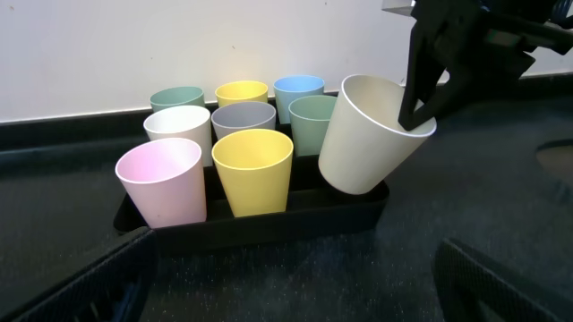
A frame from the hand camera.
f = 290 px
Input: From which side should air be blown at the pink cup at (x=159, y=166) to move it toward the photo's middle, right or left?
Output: left
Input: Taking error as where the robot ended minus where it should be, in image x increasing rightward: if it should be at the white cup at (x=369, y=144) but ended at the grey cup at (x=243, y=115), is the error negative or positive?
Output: negative
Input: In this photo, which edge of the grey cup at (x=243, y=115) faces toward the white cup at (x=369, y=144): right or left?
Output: right
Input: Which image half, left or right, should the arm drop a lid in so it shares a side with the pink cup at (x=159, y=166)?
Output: left
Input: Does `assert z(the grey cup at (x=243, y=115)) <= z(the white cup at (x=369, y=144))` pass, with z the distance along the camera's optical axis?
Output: no
